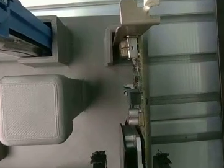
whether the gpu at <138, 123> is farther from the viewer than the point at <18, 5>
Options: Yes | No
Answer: Yes
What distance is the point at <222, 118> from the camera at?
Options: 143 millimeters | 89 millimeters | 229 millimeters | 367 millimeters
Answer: 229 millimeters
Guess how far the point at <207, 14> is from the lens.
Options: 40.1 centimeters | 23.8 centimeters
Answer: 23.8 centimeters
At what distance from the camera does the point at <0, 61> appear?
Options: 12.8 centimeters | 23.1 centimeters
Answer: 23.1 centimeters
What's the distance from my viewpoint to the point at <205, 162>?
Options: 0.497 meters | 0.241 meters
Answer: 0.241 meters
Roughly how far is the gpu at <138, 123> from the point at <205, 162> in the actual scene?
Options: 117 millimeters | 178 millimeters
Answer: 117 millimeters
